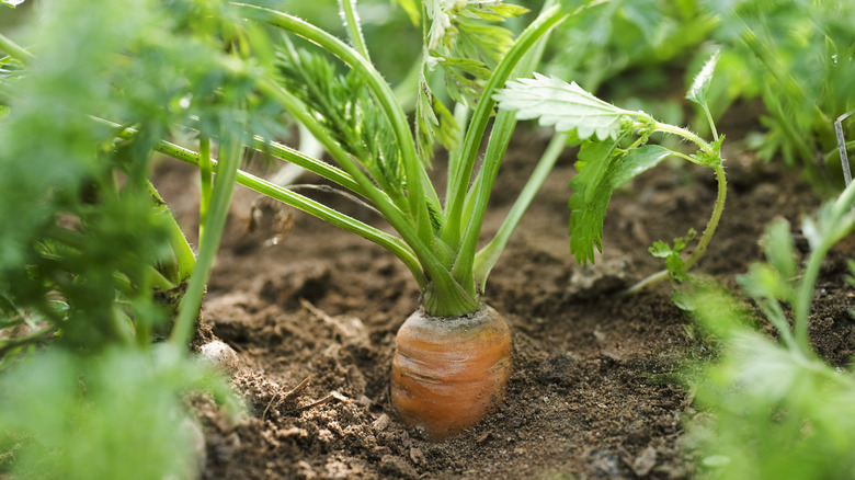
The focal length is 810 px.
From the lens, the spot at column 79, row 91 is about 17.7cm away.
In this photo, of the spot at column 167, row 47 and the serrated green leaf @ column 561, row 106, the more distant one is the serrated green leaf @ column 561, row 106.
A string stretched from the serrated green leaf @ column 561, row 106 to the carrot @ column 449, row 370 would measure 8.9cm.
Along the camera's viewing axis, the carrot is 25.5cm out.
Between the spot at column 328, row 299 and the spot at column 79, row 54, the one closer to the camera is the spot at column 79, row 54.
